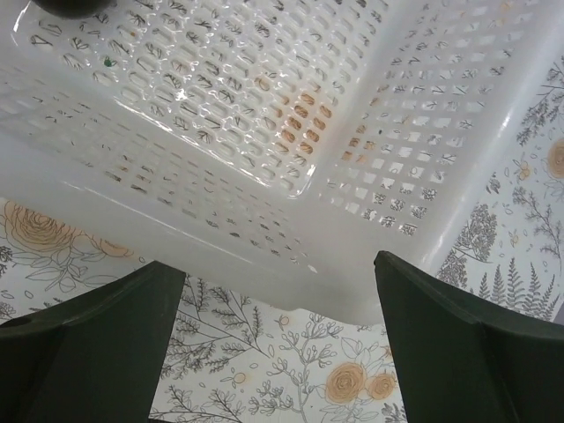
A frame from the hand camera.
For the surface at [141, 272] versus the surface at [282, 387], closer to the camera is the surface at [141, 272].
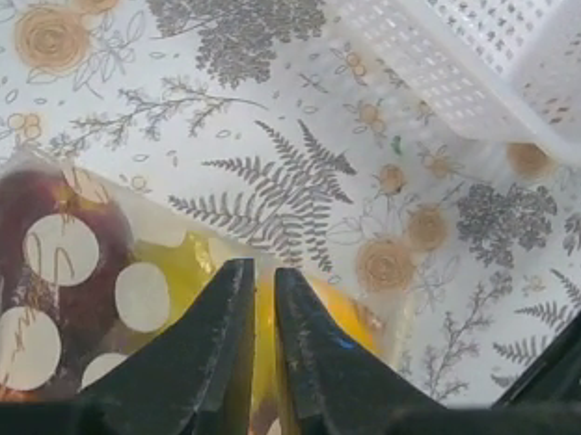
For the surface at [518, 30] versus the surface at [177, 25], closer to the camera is the surface at [177, 25].
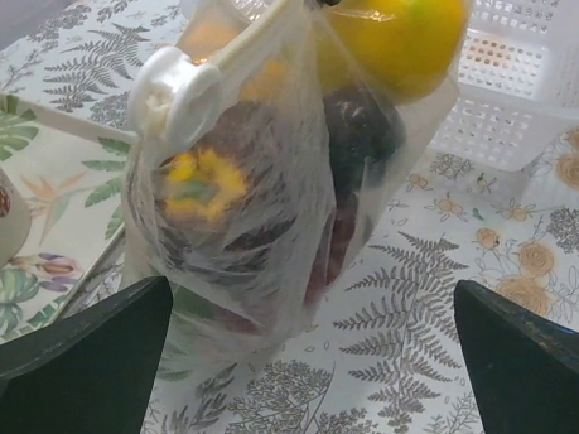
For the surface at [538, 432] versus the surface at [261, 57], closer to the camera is the surface at [538, 432].
